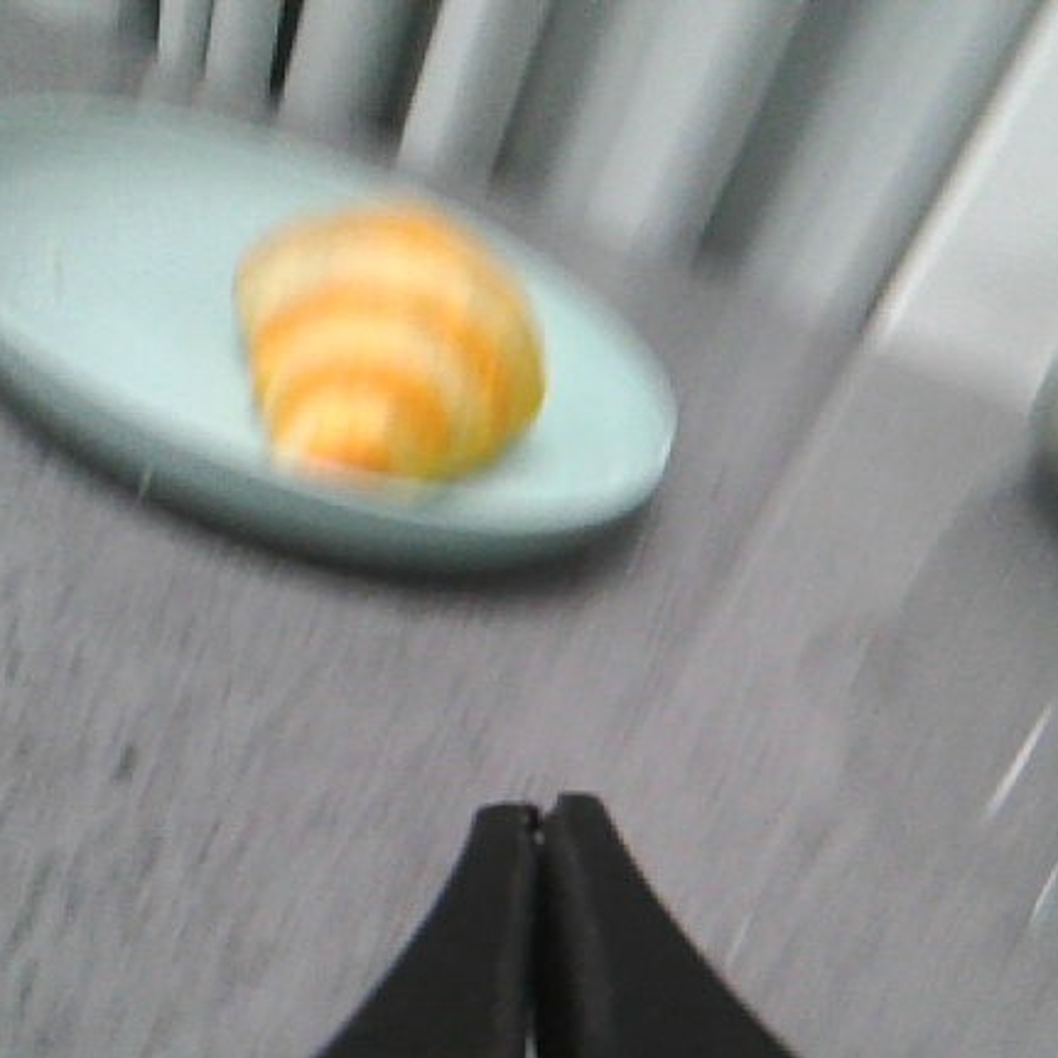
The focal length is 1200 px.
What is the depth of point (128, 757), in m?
0.20
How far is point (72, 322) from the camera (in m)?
0.31
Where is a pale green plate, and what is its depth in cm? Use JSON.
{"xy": [84, 227], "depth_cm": 34.8}
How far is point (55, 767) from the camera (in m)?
0.19
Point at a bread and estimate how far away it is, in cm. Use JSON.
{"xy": [389, 330], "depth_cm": 28.6}
